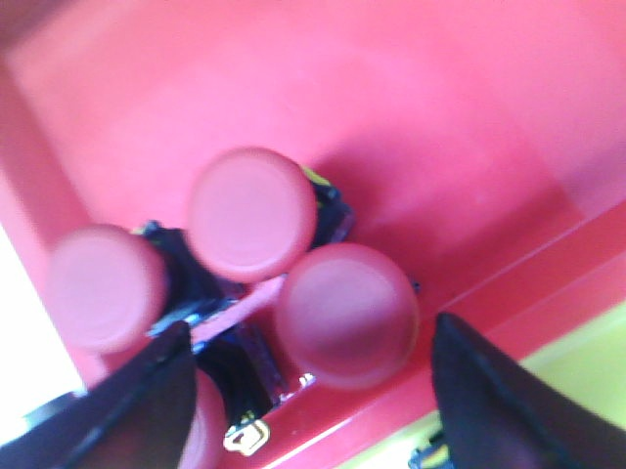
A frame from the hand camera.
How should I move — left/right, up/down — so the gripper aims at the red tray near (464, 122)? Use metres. Right 0.059 m and up 0.040 m.
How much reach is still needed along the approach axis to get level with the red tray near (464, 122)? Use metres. 0.101 m.
